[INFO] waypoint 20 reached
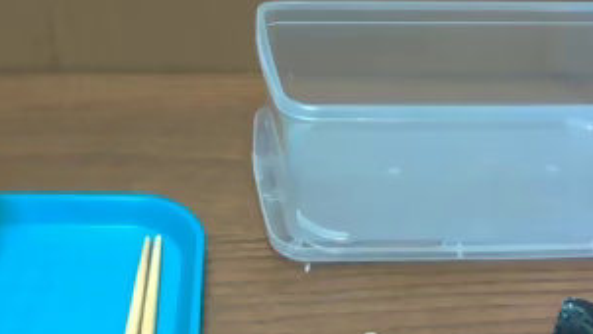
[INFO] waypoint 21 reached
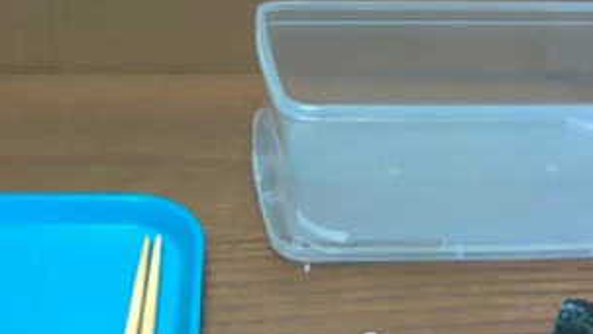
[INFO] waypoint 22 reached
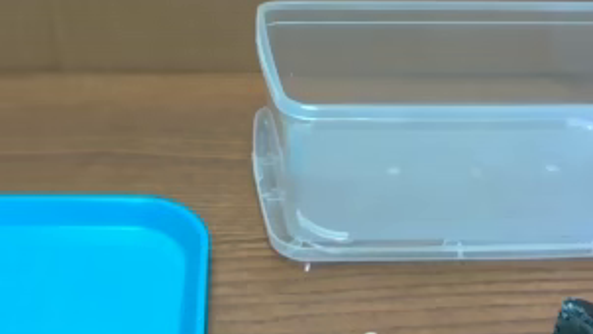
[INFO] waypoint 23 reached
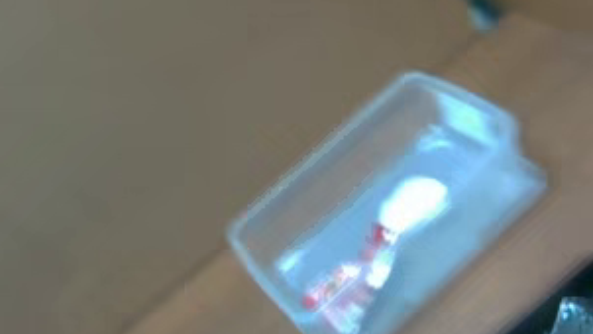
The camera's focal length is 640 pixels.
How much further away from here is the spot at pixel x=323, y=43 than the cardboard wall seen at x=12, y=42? I'd say 197 mm.
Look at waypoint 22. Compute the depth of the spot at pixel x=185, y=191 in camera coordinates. 451 mm from the camera.
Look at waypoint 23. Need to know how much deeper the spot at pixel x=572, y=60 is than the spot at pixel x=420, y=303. 122 mm, approximately.
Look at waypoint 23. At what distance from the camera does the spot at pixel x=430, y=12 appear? Roughly 927 mm from the viewpoint.
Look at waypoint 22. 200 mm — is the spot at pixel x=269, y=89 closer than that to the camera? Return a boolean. False
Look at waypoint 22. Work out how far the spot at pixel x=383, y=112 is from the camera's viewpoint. I'd estimate 344 mm.
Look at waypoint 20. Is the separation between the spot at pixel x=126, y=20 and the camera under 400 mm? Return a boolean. False
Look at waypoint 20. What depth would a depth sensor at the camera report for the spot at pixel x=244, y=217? The camera is 433 mm from the spot at pixel x=244, y=217.
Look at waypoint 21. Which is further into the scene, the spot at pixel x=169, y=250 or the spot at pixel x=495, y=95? That's the spot at pixel x=495, y=95.
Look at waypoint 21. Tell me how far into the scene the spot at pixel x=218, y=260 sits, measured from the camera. Somewhere near 394 mm.
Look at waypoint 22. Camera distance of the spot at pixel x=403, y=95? That's 536 mm.
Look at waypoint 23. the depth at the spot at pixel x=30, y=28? Estimated at 667 mm.
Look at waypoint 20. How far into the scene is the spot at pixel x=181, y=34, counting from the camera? Maybe 607 mm.
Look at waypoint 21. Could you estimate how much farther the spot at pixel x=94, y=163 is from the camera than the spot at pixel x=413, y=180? 93 mm behind.
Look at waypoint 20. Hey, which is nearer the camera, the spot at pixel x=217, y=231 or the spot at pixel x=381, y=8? Pretty sure it's the spot at pixel x=217, y=231.
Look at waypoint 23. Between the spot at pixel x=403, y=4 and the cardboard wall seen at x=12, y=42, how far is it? Around 525 mm.
